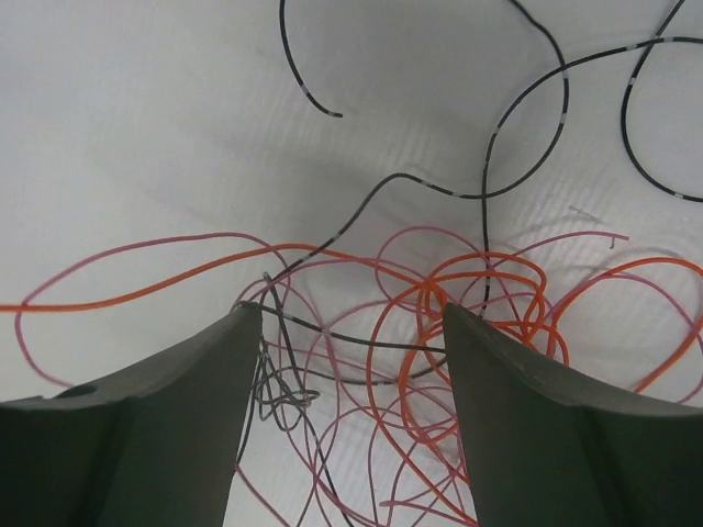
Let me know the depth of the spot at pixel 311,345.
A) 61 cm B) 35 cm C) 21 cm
C)
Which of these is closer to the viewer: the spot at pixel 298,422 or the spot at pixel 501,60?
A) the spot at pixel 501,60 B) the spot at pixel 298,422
A)
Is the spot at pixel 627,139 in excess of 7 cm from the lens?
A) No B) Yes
B)
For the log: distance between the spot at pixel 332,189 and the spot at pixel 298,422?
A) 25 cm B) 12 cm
B)
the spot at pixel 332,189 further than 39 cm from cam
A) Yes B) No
B)
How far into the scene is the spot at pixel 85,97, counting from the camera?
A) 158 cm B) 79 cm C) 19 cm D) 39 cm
C)
